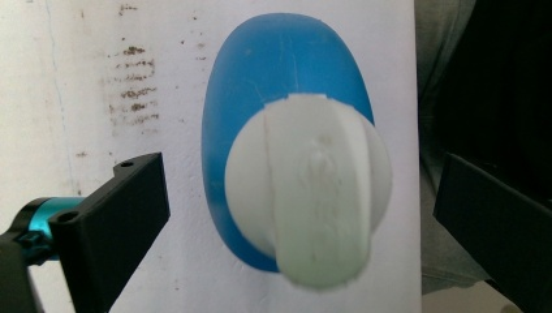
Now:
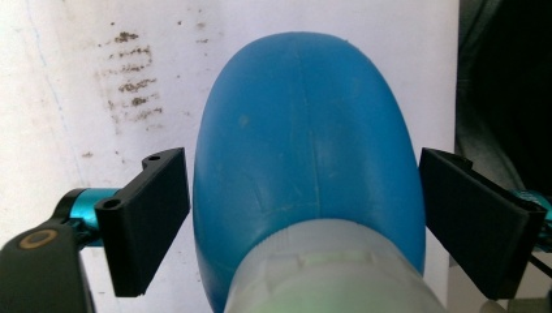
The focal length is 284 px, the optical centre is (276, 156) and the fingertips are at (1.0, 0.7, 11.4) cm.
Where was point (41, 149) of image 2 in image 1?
[36, 147]
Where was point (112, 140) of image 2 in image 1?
[108, 141]
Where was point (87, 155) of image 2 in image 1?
[81, 155]
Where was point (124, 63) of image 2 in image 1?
[129, 72]
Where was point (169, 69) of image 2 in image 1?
[169, 80]
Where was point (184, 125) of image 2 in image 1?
[177, 131]
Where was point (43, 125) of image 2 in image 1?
[43, 125]
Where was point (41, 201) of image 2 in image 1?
[25, 198]
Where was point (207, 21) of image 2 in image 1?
[206, 42]
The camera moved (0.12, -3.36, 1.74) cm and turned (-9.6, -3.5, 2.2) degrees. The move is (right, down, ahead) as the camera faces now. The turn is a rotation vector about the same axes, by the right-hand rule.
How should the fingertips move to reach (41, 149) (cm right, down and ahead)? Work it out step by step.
Match in image 1: (36, 147)
Lens distortion: small
Without the rotation = (36, 147) rotated by (9.6, 3.5, -2.2) degrees = (60, 109)
Disparity in y = 109 - 149 = -40 px
Pixels from centre = 109 - 156 = -47 px
Depth = (focal length * move down - pixels from centre * move ahead) / disparity = (284 * (-3.36) - (-47) * 1.74) / (-40) = (-954.24 - (-81.78)) / (-40) = -872.46 / (-40) = 21.8 cm
Right of the camera ≈ -18.3 cm
Down from the camera ≈ -0.6 cm
From the fingertips = (right, down, depth) - fingertips = (-18.3, -0.6, 21.8) - (1.0, 0.7, 11.4) = (-19.3, -1.3, 10.4) cm
Would closing now pinch that exact spot? no
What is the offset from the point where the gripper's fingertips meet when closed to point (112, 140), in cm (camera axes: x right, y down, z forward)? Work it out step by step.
Match in image 1: (108, 141)
Lens distortion: small
Without the rotation = (108, 141) rotated by (9.6, 3.5, -2.2) degrees = (126, 100)
Disparity in y = 100 - 140 = -40 px
Pixels from centre = 100 - 156 = -56 px
Depth = (focal length * move down - pixels from centre * move ahead) / disparity = (284 * (-3.36) - (-56) * 1.74) / (-40) = (-954.24 - (-97.44)) / (-40) = -856.8 / (-40) = 21.4 cm
Right of the camera = (x - centre x) * depth / focal length = (112 - 276) * 21.4 / 284 = -12.4 cm
Down from the camera = (y - centre y) * depth / focal length = (140 - 156) * 21.4 / 284 = -1.2 cm
From the fingertips = (right, down, depth) - fingertips = (-12.4, -1.2, 21.4) - (1.0, 0.7, 11.4) = (-13.4, -1.9, 10.0) cm
Would closing now pinch that exact spot? no
